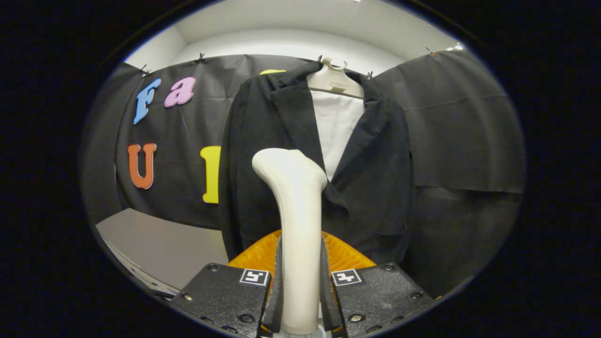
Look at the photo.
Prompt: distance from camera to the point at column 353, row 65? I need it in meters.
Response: around 0.854 m

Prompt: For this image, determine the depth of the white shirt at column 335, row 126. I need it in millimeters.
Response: around 248 mm

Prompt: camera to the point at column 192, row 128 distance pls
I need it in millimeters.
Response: around 552 mm

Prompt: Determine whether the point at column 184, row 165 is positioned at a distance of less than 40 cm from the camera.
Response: no

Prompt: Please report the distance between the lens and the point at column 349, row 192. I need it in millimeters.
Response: around 244 mm

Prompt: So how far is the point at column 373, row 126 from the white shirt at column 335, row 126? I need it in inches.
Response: around 2.7 in

